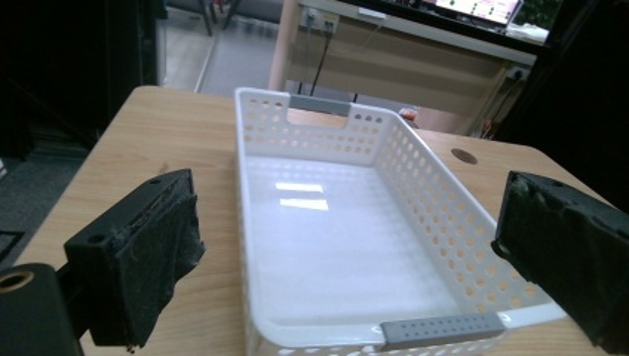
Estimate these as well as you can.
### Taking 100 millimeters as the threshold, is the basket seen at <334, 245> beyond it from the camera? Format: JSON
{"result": true}

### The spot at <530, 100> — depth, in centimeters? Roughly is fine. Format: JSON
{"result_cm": 141}

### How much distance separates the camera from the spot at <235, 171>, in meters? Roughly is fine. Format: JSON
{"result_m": 0.37}

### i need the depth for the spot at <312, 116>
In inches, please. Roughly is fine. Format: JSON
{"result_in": 21}

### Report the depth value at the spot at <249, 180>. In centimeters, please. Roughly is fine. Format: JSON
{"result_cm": 36}

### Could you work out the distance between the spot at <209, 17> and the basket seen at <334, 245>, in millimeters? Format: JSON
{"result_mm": 3102}

